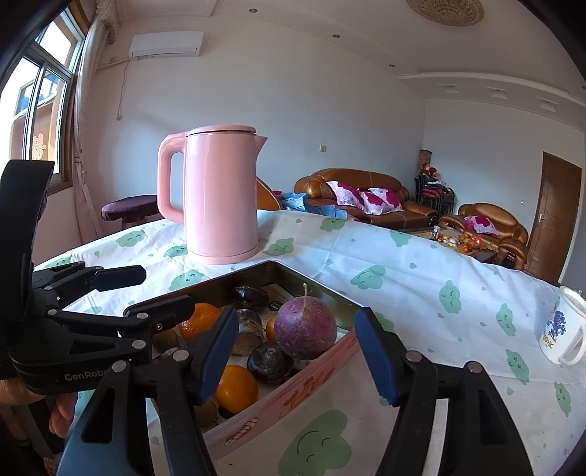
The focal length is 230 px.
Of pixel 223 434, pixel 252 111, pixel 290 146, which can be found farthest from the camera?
pixel 290 146

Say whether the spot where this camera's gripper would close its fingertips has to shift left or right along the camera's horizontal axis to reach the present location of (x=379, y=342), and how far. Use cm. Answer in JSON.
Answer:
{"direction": "right", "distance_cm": 3.5}

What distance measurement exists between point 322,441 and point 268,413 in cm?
4.9

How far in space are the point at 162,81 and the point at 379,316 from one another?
2.699 metres

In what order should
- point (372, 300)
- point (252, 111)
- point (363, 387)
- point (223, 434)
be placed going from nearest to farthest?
point (223, 434) → point (363, 387) → point (372, 300) → point (252, 111)

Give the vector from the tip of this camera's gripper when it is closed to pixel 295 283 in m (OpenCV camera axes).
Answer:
(-0.002, 0.002, 0.146)

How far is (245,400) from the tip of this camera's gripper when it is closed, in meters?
0.076

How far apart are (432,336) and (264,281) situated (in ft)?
0.754

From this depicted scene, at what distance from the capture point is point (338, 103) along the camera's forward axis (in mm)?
2585

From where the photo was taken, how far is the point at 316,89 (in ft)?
7.753

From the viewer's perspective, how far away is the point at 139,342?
0.080 m

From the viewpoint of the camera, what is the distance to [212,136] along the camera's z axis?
292mm

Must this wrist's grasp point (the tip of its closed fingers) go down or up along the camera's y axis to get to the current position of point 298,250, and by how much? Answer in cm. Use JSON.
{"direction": "up", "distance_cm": 4.0}

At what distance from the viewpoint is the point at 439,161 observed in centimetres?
345.9

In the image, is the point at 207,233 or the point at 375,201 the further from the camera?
the point at 375,201

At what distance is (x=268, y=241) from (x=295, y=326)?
30.4cm

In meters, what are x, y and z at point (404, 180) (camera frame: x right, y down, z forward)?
(2.051, -1.352, 3.724)

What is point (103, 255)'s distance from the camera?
1.020ft

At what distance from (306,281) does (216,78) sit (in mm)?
2612

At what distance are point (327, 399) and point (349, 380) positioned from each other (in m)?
0.029

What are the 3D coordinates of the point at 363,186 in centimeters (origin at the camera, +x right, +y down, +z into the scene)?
(90.8, -88.1, 285.4)

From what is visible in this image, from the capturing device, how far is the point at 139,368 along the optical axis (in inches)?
2.55

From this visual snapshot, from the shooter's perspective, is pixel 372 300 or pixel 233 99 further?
pixel 233 99

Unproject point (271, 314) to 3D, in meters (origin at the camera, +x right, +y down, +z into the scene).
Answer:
(-0.029, 0.074, 0.259)

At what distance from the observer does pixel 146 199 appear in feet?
5.438

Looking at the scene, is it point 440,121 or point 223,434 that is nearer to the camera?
point 223,434

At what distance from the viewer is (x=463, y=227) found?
2.525 metres
